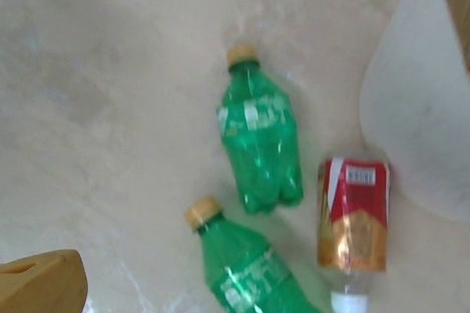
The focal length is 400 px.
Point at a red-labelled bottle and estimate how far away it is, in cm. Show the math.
Location: (353, 227)
Edge pixels: (318, 236), (387, 237)
Size in the image = √((387 - 318)² + (237 - 236)²) = 69 px
Physical size ≈ 5.6 cm
Depth = focal length × physical size / size in the image = 400 × 5.6 / 69 = 32.5 cm
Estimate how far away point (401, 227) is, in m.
0.374
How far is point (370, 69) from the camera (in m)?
0.368
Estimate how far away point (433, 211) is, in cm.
36.2
